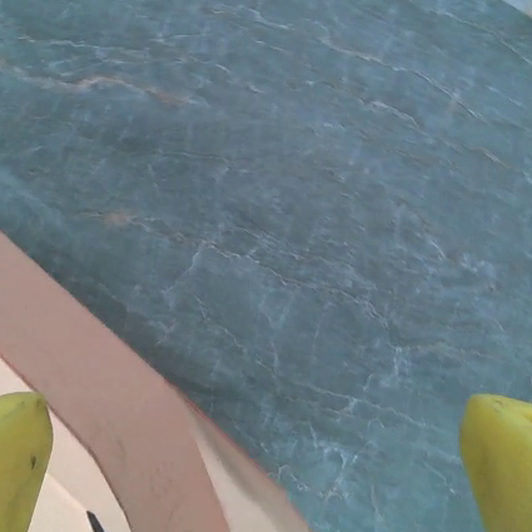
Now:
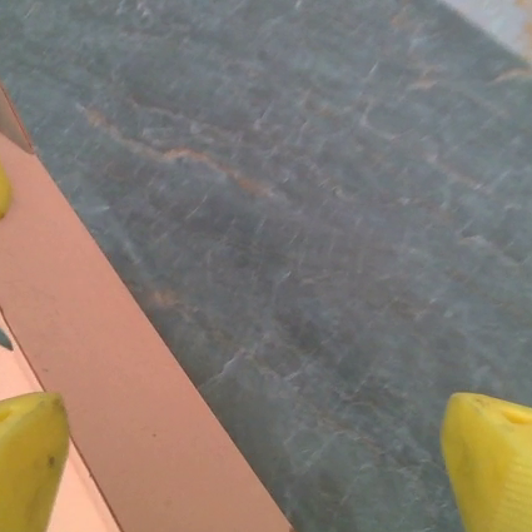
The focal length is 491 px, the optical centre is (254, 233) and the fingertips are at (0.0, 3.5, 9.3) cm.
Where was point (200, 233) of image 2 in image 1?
[136, 151]
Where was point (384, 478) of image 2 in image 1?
[344, 310]
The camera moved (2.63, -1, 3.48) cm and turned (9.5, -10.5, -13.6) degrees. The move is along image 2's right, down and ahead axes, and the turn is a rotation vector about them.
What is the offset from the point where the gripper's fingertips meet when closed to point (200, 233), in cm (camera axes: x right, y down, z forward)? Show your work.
Match in image 1: (136, 151)
Lens distortion: small
Without the rotation = (136, 151) rotated by (-9.5, 10.5, 13.6) degrees = (241, 220)
Disparity in x = 241 − 200 = 41 px
Pixels from centre = 241 − 254 = -13 px
Depth = (focal length × move right − pixels from centre × move ahead) ÷ disparity = (491 × 2.63 − (-13) × 3.48) ÷ 41 = (1291.33 − (-45.24)) ÷ 41 = 1336.57 ÷ 41 = 32.6 cm
Right of the camera = (x − centre x) × depth ÷ focal length = (200 − 254) × 32.6 ÷ 491 = -3.6 cm
Down from the camera = (y − centre y) × depth ÷ focal length = (233 − 233) × 32.6 ÷ 491 = 0.0 cm
From the fingertips = (right, down, depth) − fingertips = (-3.6, 0.0, 32.6) − (0.0, 3.5, 9.3) = (-3.6, -3.5, 23.3) cm
Between the fingers? no
